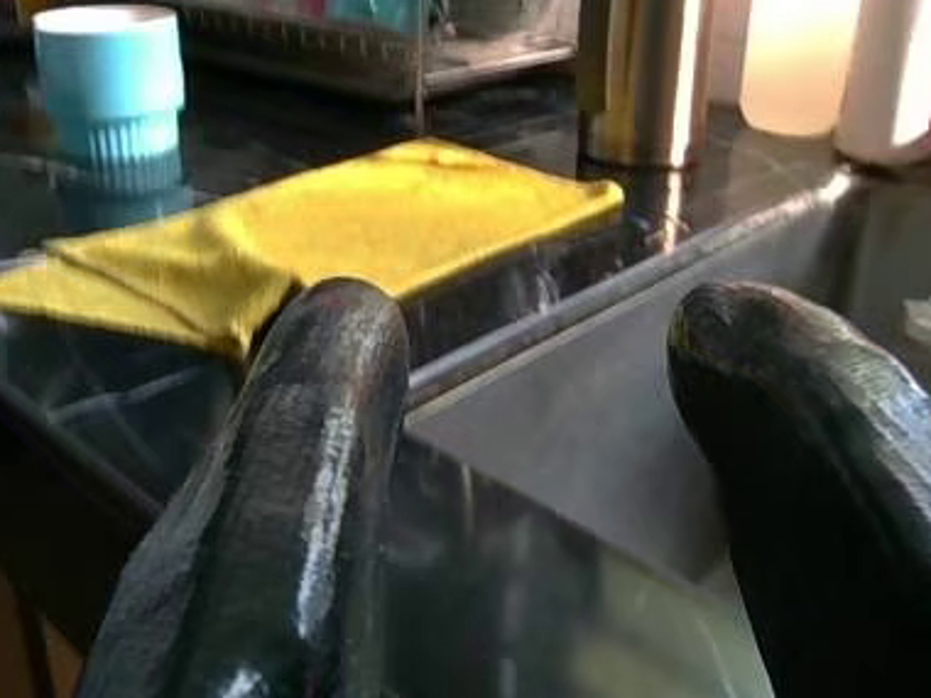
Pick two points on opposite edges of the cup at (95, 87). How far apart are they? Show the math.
Real size ≈ 7.7 cm
Edge pixels: (42, 94), (183, 77)
Size in pixels = √((183 - 42)² + (94 - 77)²) = 142 px
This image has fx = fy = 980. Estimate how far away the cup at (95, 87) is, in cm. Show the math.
Distance = focal length · real size / size in pixels = 980 · 7.7 / 142 = 53.1 cm
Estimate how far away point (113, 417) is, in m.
0.30
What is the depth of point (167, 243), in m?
0.42
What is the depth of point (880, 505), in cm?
6.3
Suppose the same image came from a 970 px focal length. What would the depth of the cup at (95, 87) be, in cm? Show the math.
Distance = focal length · real size / size in pixels = 970 · 7.7 / 142 = 52.6 cm
